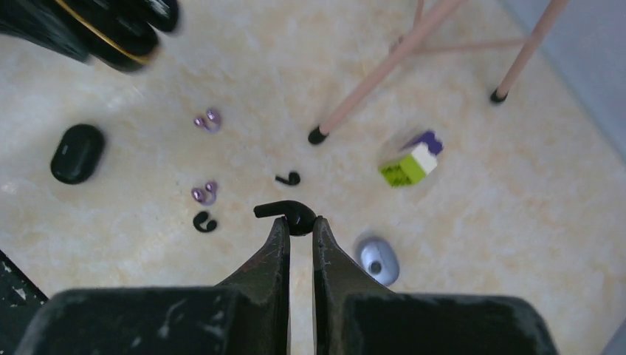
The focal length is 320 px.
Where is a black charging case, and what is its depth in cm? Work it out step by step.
Position in the image: (81, 146)
Endpoints: (64, 182), (91, 125)
Size in the image = sqrt((91 - 64)^2 + (182 - 125)^2) = 63 px
Real size ≈ 6.6 cm
Distance from the camera = focal length * real size / size in the image = 320 * 6.6 / 63 = 33.5 cm
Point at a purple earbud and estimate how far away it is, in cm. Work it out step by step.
Position in the image: (207, 200)
Endpoints: (191, 193), (215, 193)
Size in the image = 215 - 191 = 24 px
Real size ≈ 2.7 cm
Distance from the camera = focal length * real size / size in the image = 320 * 2.7 / 24 = 36.0 cm
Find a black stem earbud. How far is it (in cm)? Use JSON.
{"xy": [300, 216], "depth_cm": 13.8}
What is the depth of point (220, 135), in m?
0.385
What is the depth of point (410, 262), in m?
0.422
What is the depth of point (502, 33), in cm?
48.5
